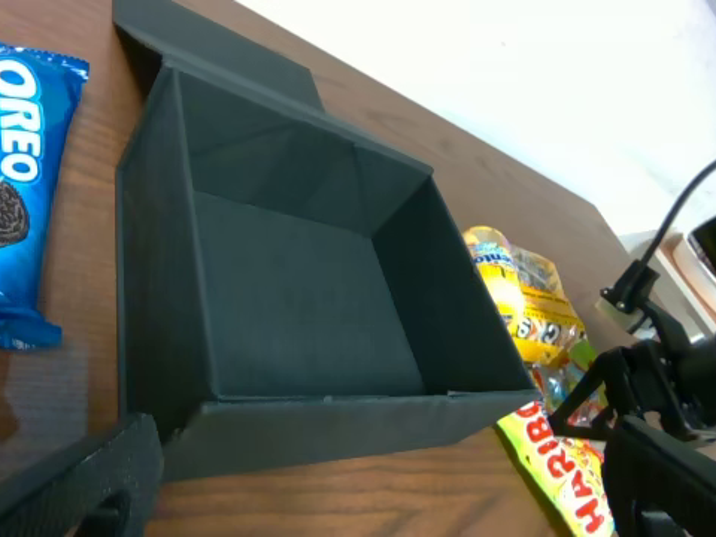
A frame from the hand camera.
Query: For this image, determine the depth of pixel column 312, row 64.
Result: approximately 565 mm
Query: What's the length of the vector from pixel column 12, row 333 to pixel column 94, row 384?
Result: approximately 42 mm
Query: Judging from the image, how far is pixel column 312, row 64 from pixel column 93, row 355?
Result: approximately 448 mm
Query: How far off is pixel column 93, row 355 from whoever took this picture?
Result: approximately 218 mm
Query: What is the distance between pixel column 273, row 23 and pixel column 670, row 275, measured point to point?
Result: approximately 1057 mm
